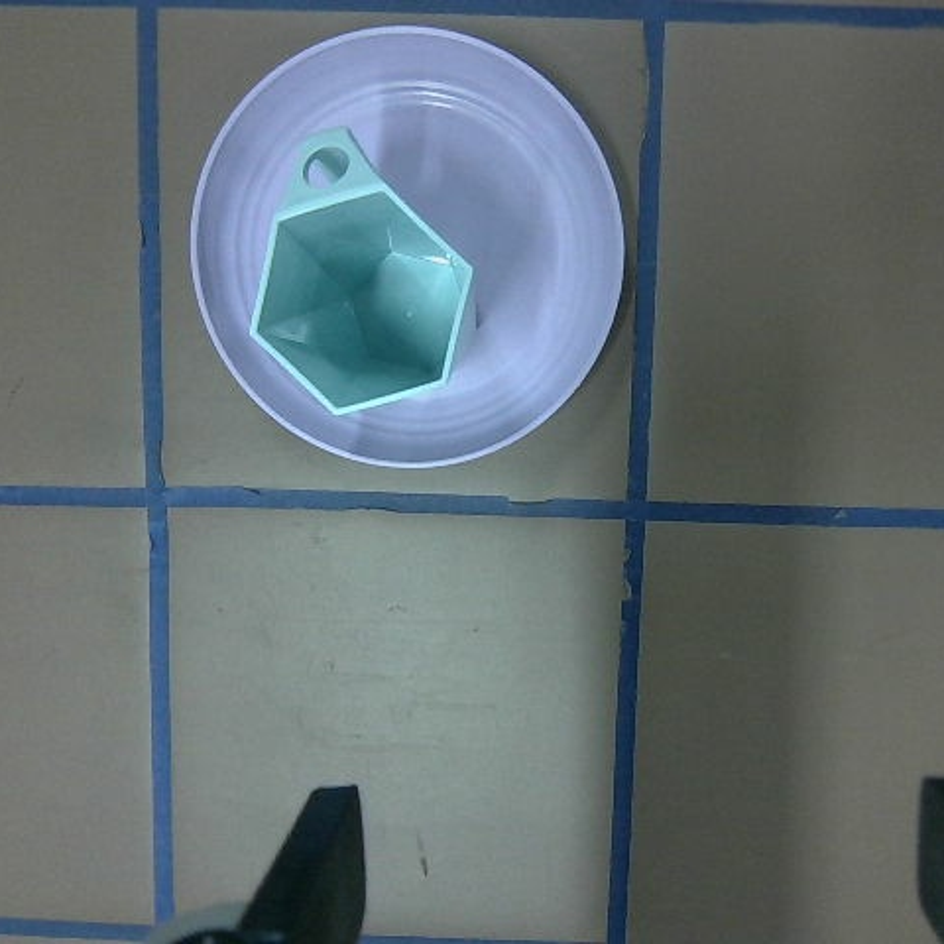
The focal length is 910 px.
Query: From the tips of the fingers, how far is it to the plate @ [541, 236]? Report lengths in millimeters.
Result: 325 millimeters.
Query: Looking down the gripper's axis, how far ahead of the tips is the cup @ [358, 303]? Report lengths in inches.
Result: 11.5 inches.
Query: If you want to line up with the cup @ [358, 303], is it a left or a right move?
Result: Left.
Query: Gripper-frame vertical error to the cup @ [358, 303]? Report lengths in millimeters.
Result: Up by 108 millimeters.
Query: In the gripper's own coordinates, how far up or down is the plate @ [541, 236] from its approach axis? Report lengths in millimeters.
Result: Up by 139 millimeters.
